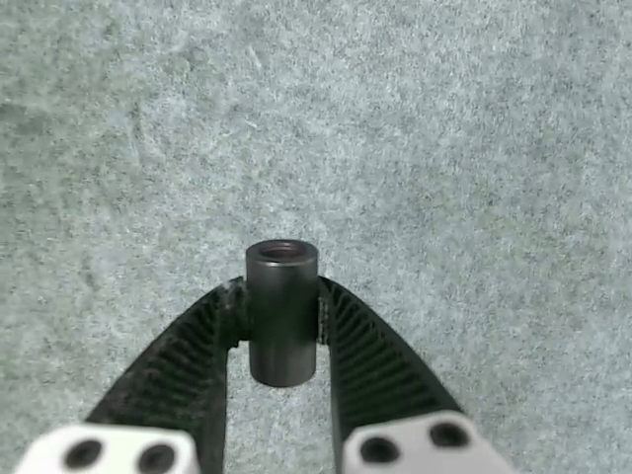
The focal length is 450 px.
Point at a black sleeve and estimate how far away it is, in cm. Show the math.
Location: (281, 314)
Edge pixels: (282, 239), (282, 386)
Apparent span = 386 - 239 = 147 px
Actual span ≈ 4.3 cm
Depth = focal length * actual span / apparent span = 450 * 4.3 / 147 = 13.2 cm
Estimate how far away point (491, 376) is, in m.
0.240
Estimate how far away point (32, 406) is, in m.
0.207
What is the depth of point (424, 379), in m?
0.091
